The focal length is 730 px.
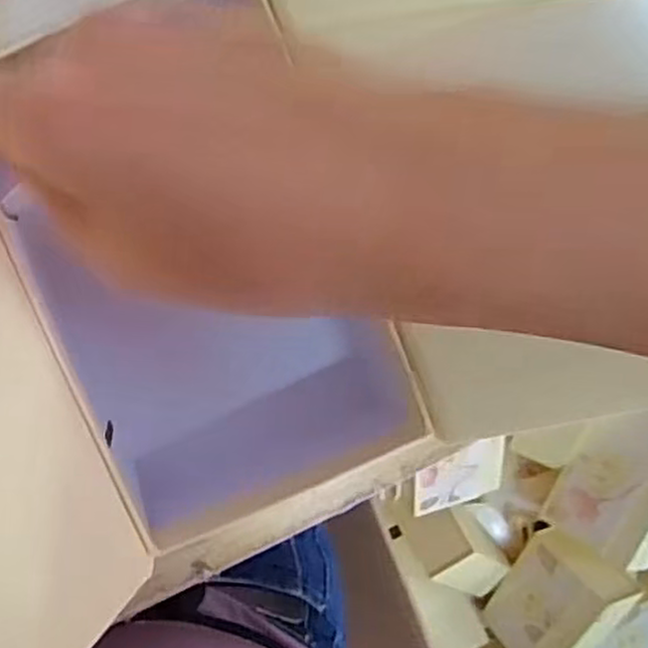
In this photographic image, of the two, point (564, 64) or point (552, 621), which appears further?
point (552, 621)

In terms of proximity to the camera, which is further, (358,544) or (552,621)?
(552,621)

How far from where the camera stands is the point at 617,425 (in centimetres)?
83.7

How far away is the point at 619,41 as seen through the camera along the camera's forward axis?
0.201m

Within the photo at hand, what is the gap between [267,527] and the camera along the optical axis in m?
0.282

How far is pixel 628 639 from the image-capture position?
959mm

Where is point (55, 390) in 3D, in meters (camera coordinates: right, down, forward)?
(-0.078, 0.019, 0.198)

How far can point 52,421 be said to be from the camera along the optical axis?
0.635ft

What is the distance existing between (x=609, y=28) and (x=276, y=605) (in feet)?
1.157

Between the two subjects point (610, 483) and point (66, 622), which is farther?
point (610, 483)

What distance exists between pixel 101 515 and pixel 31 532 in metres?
0.028

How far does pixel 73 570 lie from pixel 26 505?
0.90 inches

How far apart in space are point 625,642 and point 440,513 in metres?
0.315

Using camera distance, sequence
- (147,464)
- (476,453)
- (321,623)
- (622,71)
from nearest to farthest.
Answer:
(622,71), (147,464), (321,623), (476,453)

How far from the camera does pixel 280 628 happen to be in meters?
0.426

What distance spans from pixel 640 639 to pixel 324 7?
967mm

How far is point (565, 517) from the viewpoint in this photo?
0.866 metres

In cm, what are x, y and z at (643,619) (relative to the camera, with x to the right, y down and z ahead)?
(37.1, 36.2, 96.3)

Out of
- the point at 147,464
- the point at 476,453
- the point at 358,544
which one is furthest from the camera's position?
the point at 476,453

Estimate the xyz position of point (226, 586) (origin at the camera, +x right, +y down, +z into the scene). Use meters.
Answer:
(-0.059, 0.157, 0.420)

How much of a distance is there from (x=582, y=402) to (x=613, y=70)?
8.5 centimetres

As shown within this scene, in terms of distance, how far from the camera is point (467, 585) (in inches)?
36.84

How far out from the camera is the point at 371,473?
29.2 centimetres
